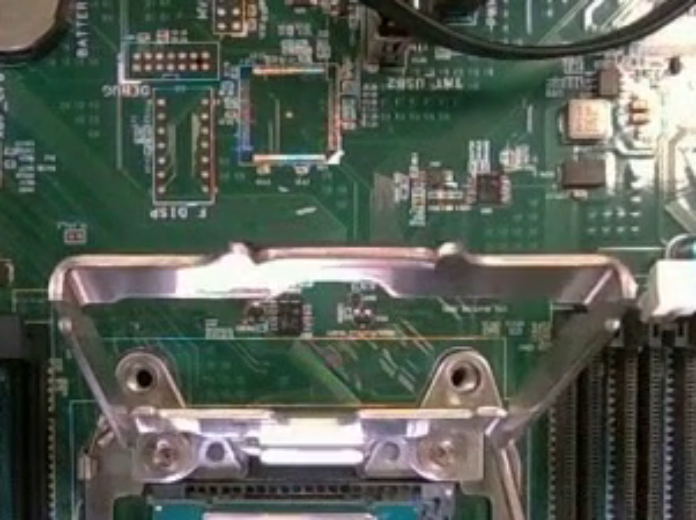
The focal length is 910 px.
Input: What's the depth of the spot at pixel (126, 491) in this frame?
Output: 0.149 metres.
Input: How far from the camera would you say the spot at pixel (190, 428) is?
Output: 0.148 metres.
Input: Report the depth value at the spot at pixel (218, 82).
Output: 0.161 metres.
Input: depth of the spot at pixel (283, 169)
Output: 0.161 metres.
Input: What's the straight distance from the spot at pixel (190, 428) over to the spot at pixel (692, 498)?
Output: 0.086 metres.
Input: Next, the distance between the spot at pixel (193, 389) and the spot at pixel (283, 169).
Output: 0.041 metres.
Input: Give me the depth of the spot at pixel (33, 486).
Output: 0.150 metres.
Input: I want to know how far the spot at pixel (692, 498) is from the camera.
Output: 0.159 metres.
